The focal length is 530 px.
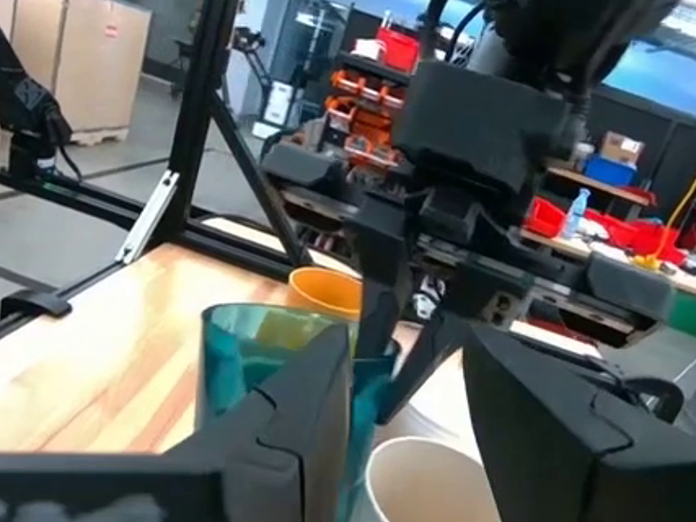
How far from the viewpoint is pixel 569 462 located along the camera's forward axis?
0.064 meters

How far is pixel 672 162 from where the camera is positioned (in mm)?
4504

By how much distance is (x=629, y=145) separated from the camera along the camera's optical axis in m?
4.388

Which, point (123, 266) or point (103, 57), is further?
point (103, 57)

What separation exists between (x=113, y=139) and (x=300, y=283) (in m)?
4.090

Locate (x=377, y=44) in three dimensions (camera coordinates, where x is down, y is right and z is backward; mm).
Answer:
(-992, 134, -2395)

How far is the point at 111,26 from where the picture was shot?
3.555 m

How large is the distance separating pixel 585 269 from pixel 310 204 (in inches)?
4.89

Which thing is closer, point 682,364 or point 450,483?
point 450,483

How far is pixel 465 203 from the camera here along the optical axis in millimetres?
211

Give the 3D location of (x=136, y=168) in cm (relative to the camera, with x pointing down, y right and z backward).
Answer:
(-63.4, -145.8, -361.5)

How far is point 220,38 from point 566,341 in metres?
0.729

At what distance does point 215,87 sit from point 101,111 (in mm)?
3490

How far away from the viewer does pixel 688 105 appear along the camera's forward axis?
4.590 metres

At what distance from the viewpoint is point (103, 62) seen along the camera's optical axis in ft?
11.814

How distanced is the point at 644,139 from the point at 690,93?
609mm

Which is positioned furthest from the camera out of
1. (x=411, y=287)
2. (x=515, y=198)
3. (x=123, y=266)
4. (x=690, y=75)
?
(x=690, y=75)

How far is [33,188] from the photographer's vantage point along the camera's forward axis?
2.581ft

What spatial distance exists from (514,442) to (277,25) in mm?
5411

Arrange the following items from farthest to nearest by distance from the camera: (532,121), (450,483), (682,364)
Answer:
(682,364)
(450,483)
(532,121)

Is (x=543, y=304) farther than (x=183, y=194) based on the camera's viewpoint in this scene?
No

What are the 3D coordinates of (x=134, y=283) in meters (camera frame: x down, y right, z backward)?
(0.027, -0.260, -0.642)

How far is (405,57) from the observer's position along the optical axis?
7.841 ft
